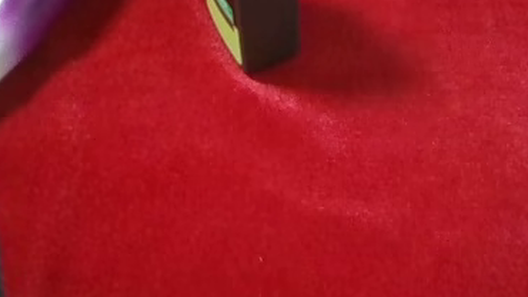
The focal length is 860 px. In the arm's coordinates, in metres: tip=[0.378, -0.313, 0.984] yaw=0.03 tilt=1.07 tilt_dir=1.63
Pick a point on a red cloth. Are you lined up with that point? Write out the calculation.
Red cloth: pixel (487, 179)
Spot straight below the gripper: below the picture
Gap right in the picture ≈ 0.072 m
Gap up in the picture ≈ 0.160 m
Picture right, in the arm's axes = (cos(yaw), sin(yaw)) = (cos(0.03), sin(0.03)) = (1.000, 0.030)
Picture up, in the arm's axes = (-sin(yaw), cos(yaw)) = (-0.030, 1.000)
Move = gap right · picture right + gap up · picture up = 0.072 · (1.000, 0.030) + 0.160 · (-0.030, 1.000) = (0.067, 0.162) m
New position = tip + move = (0.378, -0.313) + (0.067, 0.162) = (0.445, -0.151) m
Distance to move = √(0.067² + 0.162²) = 0.175 m
Lined up (within 0.02 m)? 0.175 ≥ 0.02, so no
